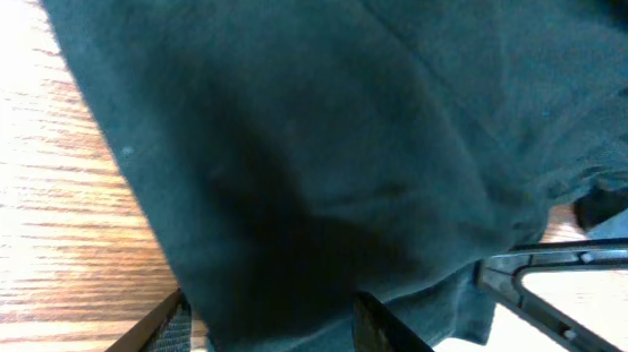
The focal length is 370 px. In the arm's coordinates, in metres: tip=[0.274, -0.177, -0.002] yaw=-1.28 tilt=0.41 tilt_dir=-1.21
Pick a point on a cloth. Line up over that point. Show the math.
Cloth: at (356, 120)
Spot straight below the gripper: (258, 287)
Error right in the picture ~ 0.029 m
Error up in the picture ~ 0.045 m
Picture right, in the arm's axes = (cos(yaw), sin(yaw)) = (cos(-1.28), sin(-1.28)) = (0.287, -0.958)
Picture up, in the arm's axes = (-sin(yaw), cos(yaw)) = (0.958, 0.287)
Move = error right * picture right + error up * picture up = 0.029 * (0.287, -0.958) + 0.045 * (0.958, 0.287) = (0.051, -0.015) m
New position = tip + move = (0.274, -0.177) + (0.051, -0.015) = (0.325, -0.192) m
Distance to move = sqrt(0.051**2 + (-0.015)**2) = 0.053 m
Lined up already (within 0.02 m)? 0.053 >= 0.02, so no
